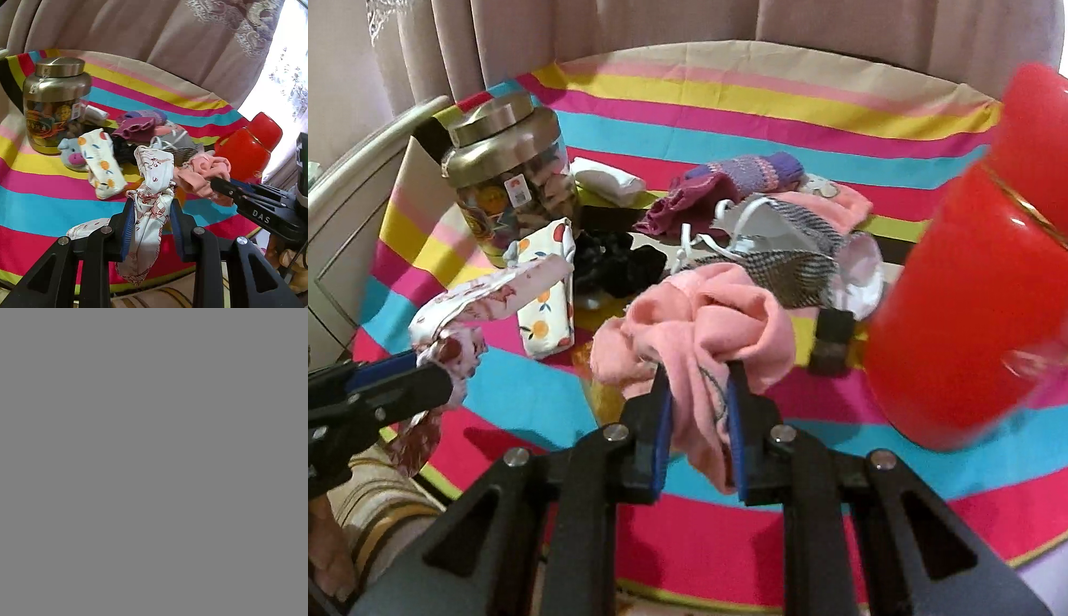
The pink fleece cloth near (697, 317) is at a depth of 0.121 m.
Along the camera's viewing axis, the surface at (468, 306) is 0.125 m out.
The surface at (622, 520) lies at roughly 0.175 m from the camera.
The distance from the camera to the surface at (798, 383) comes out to 0.222 m.
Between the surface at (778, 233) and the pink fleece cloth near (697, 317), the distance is 0.127 m.
